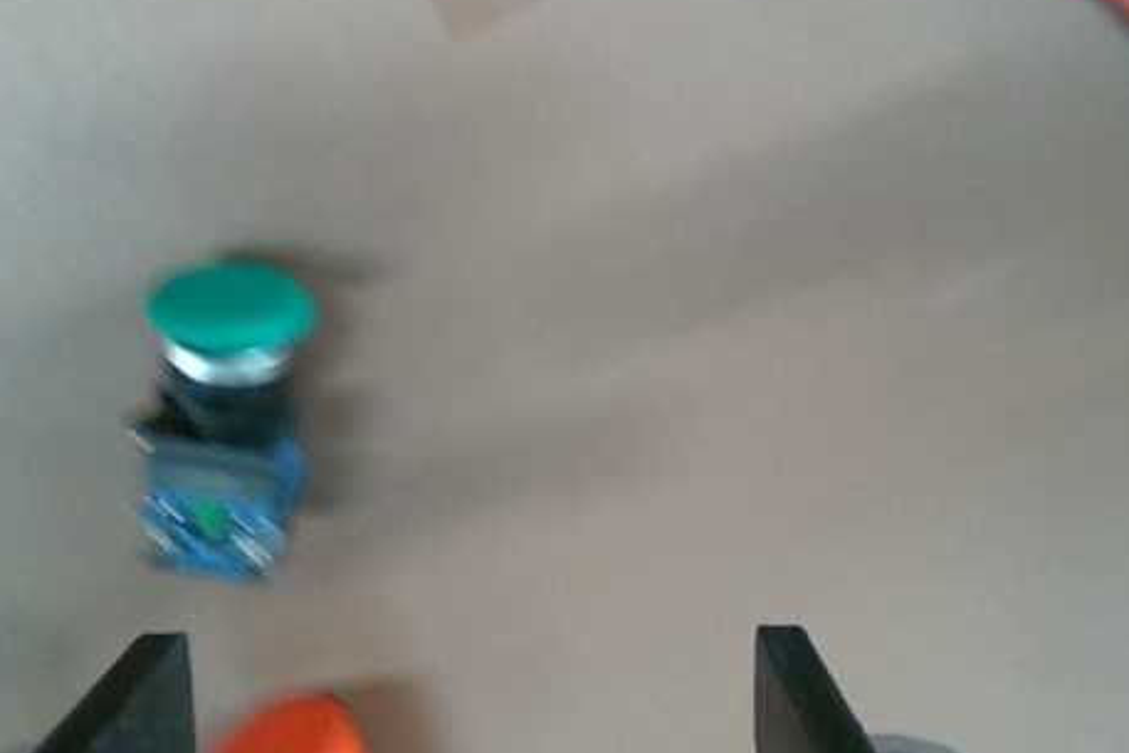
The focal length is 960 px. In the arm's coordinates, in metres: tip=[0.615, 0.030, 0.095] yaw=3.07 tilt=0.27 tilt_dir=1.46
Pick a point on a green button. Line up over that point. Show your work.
Green button: at (223, 403)
Where the gripper would land: (504, 382)
Offset right in the image ≈ -0.068 m
Offset up in the image ≈ 0.009 m (as if seen from straight overhead; perspective puts the point's pixel below the landing spot)
Image right, in the arm's axes = (cos(yaw), sin(yaw)) = (cos(3.07), sin(3.07)) = (-0.997, 0.072)
Image up, in the arm's axes = (-sin(yaw), cos(yaw)) = (-0.072, -0.997)
Move = offset right × image right + offset up × image up = -0.068 × (-0.997, 0.072) + 0.009 × (-0.072, -0.997) = (0.067, -0.014) m
Goal = tip + move = (0.615, 0.030) + (0.067, -0.014) = (0.682, 0.016) m
Length of the move = √(0.067² + (-0.014)²) = 0.068 m
Already lined up (within 0.02 m)? 0.068 ≥ 0.02, so no
